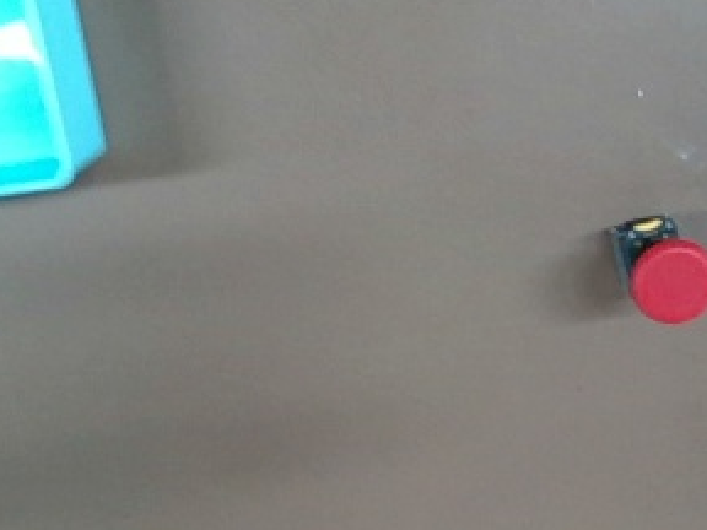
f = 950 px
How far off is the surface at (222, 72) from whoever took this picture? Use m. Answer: Around 0.485 m
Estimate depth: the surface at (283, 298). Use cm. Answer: Around 50.7 cm
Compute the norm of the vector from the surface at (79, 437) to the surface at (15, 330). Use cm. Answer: Around 6.8 cm
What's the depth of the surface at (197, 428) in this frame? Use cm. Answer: Around 52.6 cm
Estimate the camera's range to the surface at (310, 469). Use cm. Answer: Around 52.7 cm
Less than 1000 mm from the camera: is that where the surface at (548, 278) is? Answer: Yes
